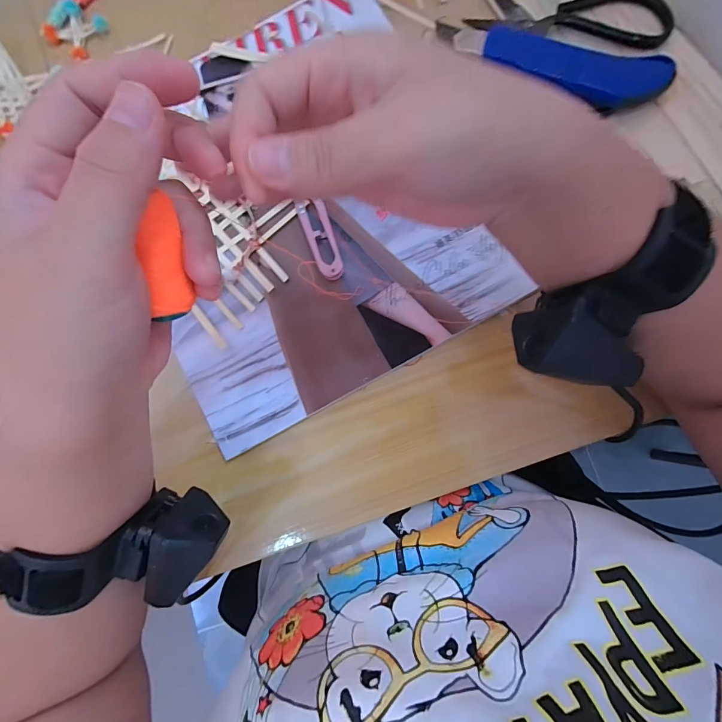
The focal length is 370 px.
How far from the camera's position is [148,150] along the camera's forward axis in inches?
4.52

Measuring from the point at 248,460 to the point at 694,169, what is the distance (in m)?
0.408

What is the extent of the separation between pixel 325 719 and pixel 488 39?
0.443 metres

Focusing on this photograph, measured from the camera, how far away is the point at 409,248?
0.295m

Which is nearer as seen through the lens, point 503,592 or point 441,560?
point 503,592

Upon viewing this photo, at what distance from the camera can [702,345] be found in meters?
0.235

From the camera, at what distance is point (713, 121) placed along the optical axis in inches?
11.03

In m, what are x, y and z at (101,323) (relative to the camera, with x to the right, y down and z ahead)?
(-0.084, -0.012, 0.120)

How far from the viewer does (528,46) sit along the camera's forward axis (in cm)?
28.3

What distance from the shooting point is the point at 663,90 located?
10.98 inches

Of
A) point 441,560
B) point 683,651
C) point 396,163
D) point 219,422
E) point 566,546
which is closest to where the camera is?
point 396,163

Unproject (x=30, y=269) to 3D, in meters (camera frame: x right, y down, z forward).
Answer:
(-0.102, -0.028, 0.115)

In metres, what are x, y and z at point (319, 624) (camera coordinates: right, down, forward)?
(-0.023, 0.143, 0.201)

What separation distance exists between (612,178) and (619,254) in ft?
0.104

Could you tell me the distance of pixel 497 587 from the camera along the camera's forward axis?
18.6 centimetres

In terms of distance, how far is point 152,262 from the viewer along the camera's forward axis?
14.1 centimetres

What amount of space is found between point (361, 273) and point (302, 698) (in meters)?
0.259

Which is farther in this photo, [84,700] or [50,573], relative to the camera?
[84,700]

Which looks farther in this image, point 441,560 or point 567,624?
point 441,560

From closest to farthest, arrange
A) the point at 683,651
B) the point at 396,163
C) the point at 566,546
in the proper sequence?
the point at 396,163 < the point at 683,651 < the point at 566,546

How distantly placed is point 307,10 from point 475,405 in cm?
36.8

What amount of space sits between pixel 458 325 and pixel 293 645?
0.742 ft

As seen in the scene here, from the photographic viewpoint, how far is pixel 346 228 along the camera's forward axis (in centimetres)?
30.0
